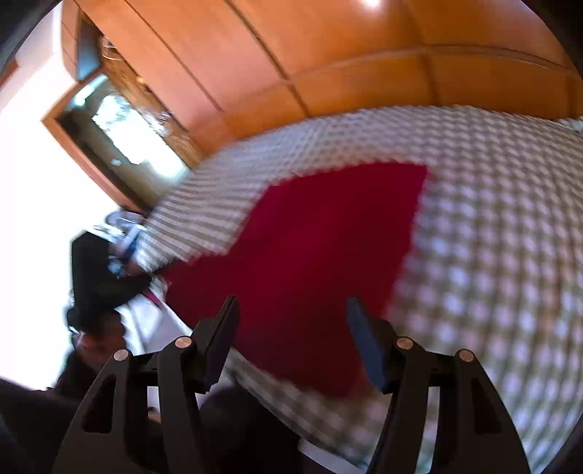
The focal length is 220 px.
What depth would a depth sensor at the camera report for point [93, 204] (cm)? Answer in a sentence. Answer: Point [93, 204] sits 207.4 centimetres from the camera.
Find the distance between point [285, 65] and the camera. Measure in cm. Answer in a sentence. Answer: Judging by eye, point [285, 65] is 51.4 centimetres from the camera.
Say the depth of point [407, 225]. Measure in cm. Answer in a sentence. Answer: The camera depth at point [407, 225] is 23.5 centimetres.
does point [207, 77] sit closer to the lens than point [327, 208] does
(Y/N) Answer: N
What's the range from the camera to point [325, 373] (cm)? Answer in a sentence. Answer: The estimated depth of point [325, 373] from the camera is 18.5 centimetres.
Checking: how far is point [101, 330] from my camera right now (cm)? Answer in a sentence. Answer: The distance from the camera to point [101, 330] is 17.6 centimetres.
